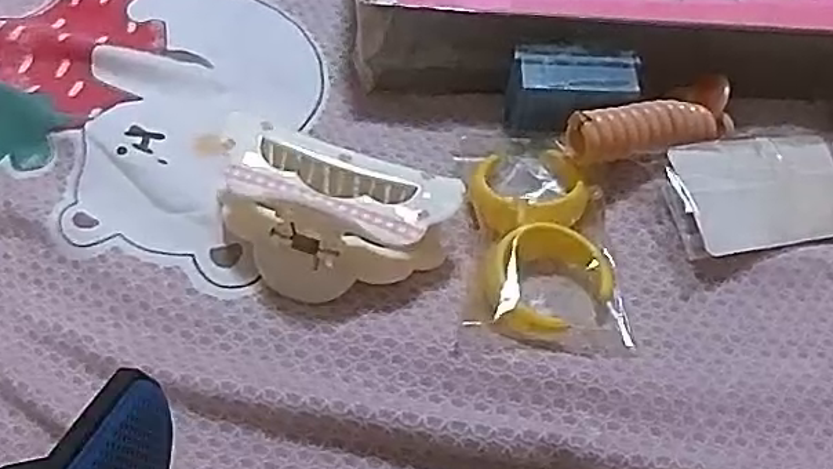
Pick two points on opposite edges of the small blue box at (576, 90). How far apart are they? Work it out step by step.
Actual size ≈ 4.6 cm
Edge pixels: (506, 90), (640, 90)
Size in pixels = 640 − 506 = 134 px
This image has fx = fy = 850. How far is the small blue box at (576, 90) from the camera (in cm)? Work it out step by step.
Distance from the camera = focal length × actual size / size in pixels = 850 × 4.6 / 134 = 29.2 cm
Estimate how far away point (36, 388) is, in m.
0.20
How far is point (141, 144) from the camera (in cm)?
26.7
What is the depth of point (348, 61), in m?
0.32
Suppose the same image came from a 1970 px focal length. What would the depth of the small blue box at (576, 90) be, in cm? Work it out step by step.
Distance from the camera = focal length × actual size / size in pixels = 1970 × 4.6 / 134 = 67.6 cm
